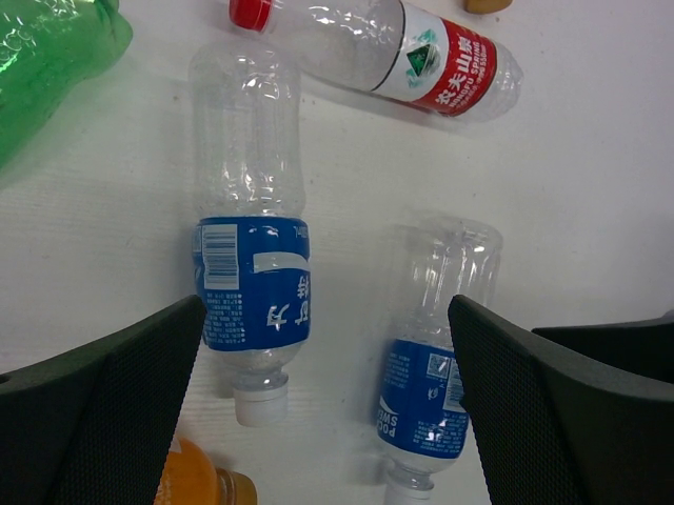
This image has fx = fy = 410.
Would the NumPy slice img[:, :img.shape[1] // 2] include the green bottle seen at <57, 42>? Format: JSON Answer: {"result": "yes"}
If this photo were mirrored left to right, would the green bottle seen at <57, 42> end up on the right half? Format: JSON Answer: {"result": "yes"}
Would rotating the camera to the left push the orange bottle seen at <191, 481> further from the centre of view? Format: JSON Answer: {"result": "no"}
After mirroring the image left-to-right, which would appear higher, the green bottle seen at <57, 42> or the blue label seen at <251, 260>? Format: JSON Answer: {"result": "the green bottle"}
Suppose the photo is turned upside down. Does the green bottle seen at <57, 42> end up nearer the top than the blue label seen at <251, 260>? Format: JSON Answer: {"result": "no"}
